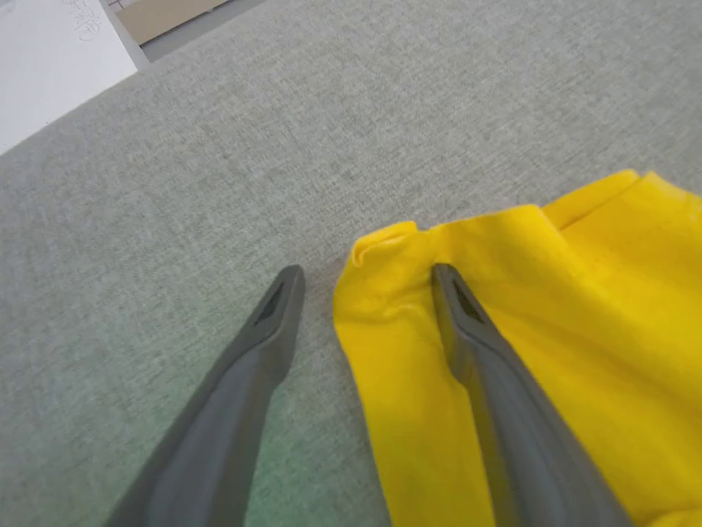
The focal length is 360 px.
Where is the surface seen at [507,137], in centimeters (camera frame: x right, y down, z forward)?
(4.3, -3.4, 9.5)

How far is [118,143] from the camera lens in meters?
0.10

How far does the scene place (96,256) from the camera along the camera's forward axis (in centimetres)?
9.3

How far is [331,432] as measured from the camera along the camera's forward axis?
0.08 meters

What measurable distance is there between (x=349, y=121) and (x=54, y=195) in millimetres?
87

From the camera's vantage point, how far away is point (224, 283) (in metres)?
0.09

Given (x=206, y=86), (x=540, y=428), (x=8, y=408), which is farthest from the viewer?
(x=206, y=86)

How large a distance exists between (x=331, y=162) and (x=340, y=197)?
0.035 ft

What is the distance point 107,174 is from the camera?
3.92 inches

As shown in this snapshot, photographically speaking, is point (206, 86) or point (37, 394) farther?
point (206, 86)

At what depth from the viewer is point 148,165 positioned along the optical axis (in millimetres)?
99

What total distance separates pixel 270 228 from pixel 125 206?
0.137ft

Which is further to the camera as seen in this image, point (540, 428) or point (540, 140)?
point (540, 140)

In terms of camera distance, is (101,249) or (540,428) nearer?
(540,428)

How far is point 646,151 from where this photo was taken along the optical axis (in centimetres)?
9.2

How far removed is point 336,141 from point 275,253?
35mm

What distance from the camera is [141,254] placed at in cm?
9.2

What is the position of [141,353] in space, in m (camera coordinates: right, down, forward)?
(-0.050, 0.021, 0.085)

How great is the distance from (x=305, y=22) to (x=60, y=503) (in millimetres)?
144

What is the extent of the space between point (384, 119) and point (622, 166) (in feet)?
0.21

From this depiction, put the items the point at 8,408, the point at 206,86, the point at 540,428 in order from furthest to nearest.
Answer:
the point at 206,86 > the point at 8,408 > the point at 540,428

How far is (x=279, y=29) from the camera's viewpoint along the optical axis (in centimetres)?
11.0

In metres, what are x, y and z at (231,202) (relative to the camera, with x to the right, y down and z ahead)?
(-0.032, -0.016, 0.094)
